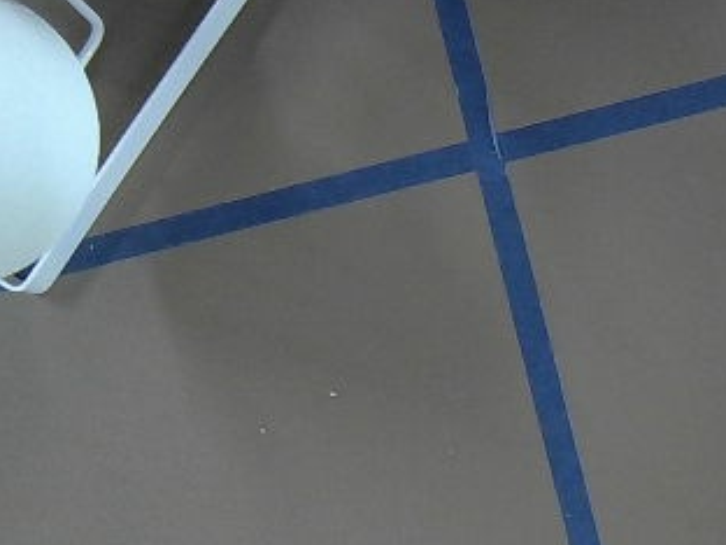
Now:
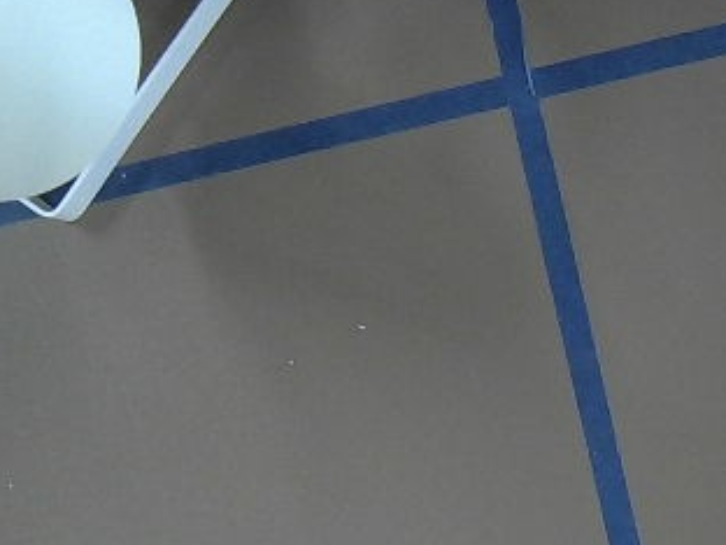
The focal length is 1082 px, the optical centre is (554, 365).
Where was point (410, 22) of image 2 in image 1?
[376, 89]
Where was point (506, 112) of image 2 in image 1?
[472, 177]
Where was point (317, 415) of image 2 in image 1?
[289, 484]
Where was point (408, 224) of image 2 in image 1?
[377, 290]
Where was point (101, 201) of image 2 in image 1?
[68, 274]
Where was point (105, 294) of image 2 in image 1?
[74, 367]
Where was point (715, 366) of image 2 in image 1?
[688, 426]
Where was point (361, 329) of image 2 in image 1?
[333, 396]
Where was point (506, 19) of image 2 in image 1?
[471, 85]
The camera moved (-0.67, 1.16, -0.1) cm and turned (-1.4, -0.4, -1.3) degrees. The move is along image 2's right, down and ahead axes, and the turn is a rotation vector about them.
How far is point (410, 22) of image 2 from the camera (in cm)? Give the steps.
Match in image 1: (376, 89)
Lens distortion: small
With the camera's turn undone = (376, 89) rotated by (1.4, 0.4, 1.3) degrees = (389, 57)
Shift in y = 57 − 22 = 35 px
Pixels from centre = 57 − 365 = -308 px
Depth = (focal length × move down − pixels from centre × move ahead) ÷ shift = (1082 × 1.16 − (-308) × (-0.1)) ÷ 35 = (1255.12 − 30.8) ÷ 35 = 1224.32 ÷ 35 = 35.0 cm
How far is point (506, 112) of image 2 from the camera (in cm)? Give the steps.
Match in image 1: (472, 177)
Lens distortion: small
With the camera's turn undone = (472, 177) rotated by (1.4, 0.4, 1.3) degrees = (484, 148)
Shift in y = 148 − 112 = 36 px
Pixels from centre = 148 − 365 = -217 px
Depth = (focal length × move down − pixels from centre × move ahead) ÷ shift = (1082 × 1.16 − (-217) × (-0.1)) ÷ 36 = (1255.12 − 21.7) ÷ 36 = 1233.42 ÷ 36 = 34.3 cm
